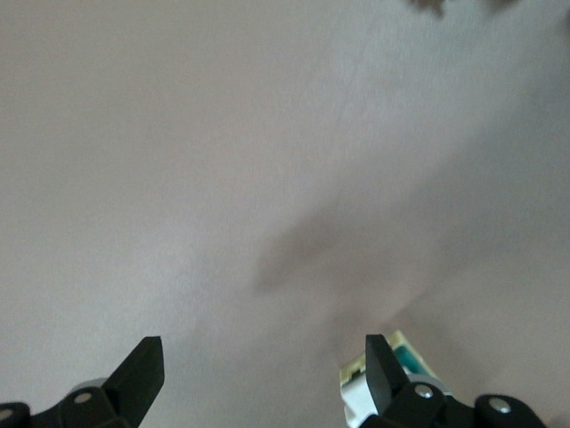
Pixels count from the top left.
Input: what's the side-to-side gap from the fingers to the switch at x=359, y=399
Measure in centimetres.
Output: 4.9 centimetres right.
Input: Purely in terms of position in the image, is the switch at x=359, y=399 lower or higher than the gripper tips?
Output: Lower.
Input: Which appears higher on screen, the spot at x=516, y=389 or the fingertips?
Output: The fingertips.
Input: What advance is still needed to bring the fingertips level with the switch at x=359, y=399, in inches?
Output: 0.5 inches.
